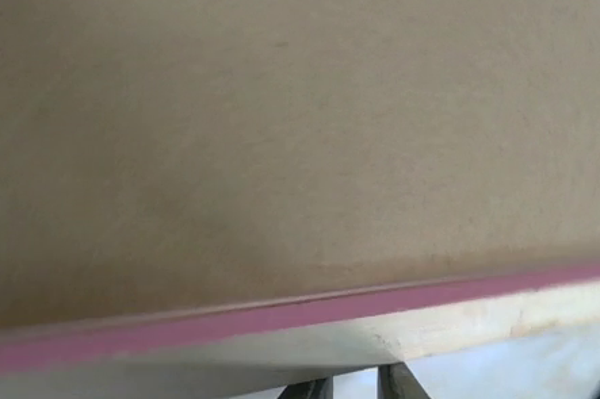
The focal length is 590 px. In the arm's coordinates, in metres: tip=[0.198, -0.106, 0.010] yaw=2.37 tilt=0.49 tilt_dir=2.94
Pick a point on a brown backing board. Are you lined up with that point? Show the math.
Brown backing board: at (121, 137)
Going straight down, the gripper lands at: (352, 361)
Offset right in the image ~ -0.042 m
Offset up in the image ~ 0.065 m
Image right, in the arm's axes = (cos(yaw), sin(yaw)) = (cos(2.37), sin(2.37)) = (-0.717, 0.697)
Image up, in the arm's axes = (-sin(yaw), cos(yaw)) = (-0.697, -0.717)
Move = offset right * image right + offset up * image up = -0.042 * (-0.717, 0.697) + 0.065 * (-0.697, -0.717) = (-0.015, -0.076) m
Goal = tip + move = (0.198, -0.106) + (-0.015, -0.076) = (0.183, -0.182) m
Length of the move = sqrt((-0.015)**2 + (-0.076)**2) = 0.077 m
Lined up (within 0.02 m)? 0.077 >= 0.02, so no
